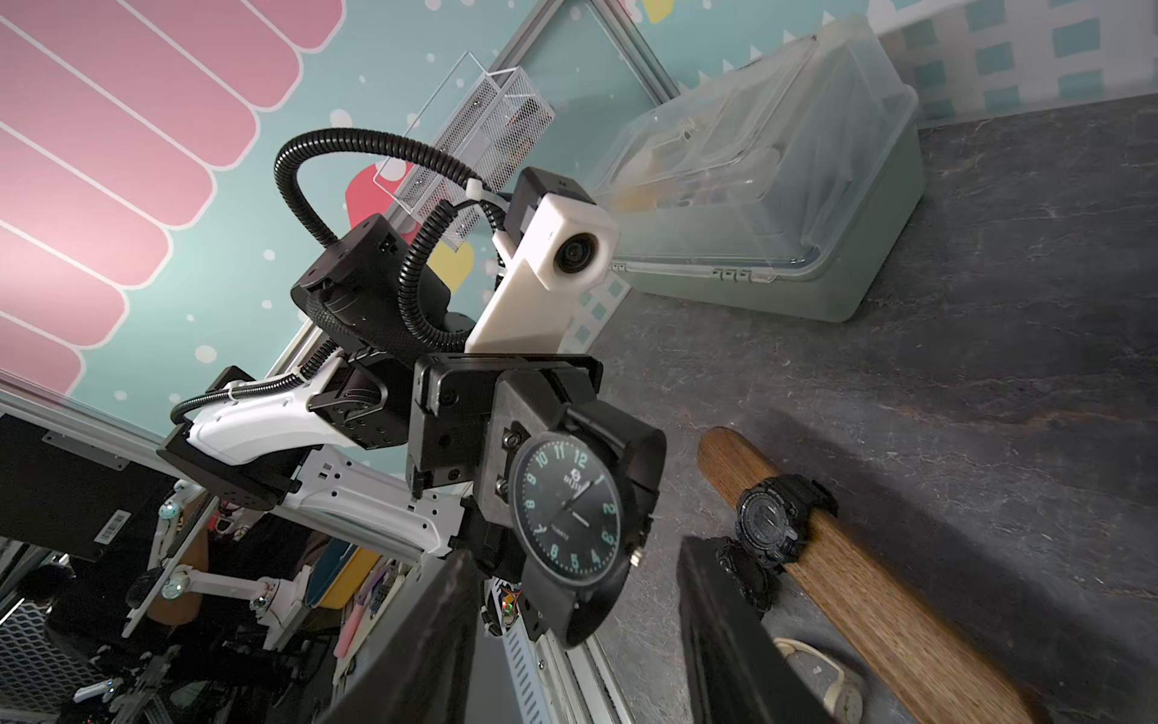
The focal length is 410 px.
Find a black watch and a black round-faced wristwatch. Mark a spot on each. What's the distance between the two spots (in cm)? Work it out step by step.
Black watch: pixel (774, 508), depth ~ 30.4 cm
Black round-faced wristwatch: pixel (585, 471), depth ~ 15.0 cm
Offset in the image plane ~ 16.3 cm
Depth offset = 30.4 - 15.0 = 15.4 cm
Distance = sqrt(offset in the image plane**2 + depth offset**2) = sqrt(16.3**2 + 15.4**2) = 22.4 cm
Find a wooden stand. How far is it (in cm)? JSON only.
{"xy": [942, 680], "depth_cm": 21.6}
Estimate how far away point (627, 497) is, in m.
0.144
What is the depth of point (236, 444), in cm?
36.7
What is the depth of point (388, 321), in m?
0.227
